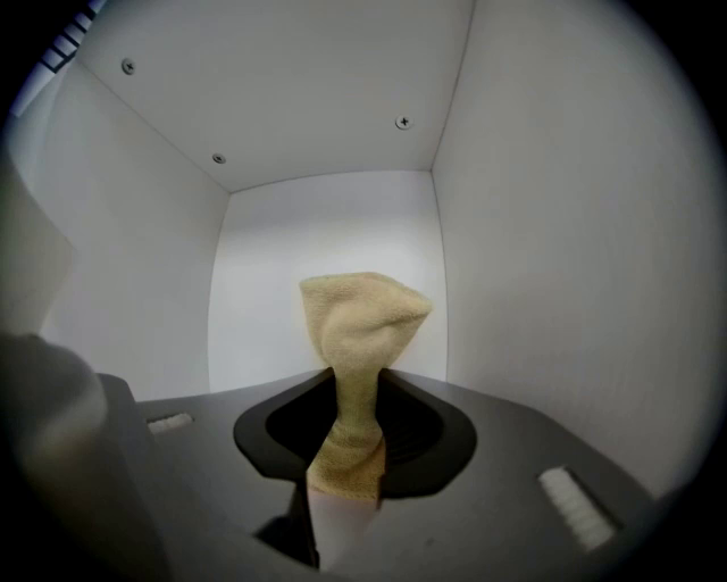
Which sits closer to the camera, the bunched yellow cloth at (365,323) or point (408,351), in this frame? bunched yellow cloth at (365,323)
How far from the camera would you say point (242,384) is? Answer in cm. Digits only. 14.5
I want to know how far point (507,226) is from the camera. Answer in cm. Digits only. 6.2
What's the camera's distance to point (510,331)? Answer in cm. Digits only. 6.1
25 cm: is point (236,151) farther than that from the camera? No.
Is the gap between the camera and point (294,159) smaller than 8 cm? No.
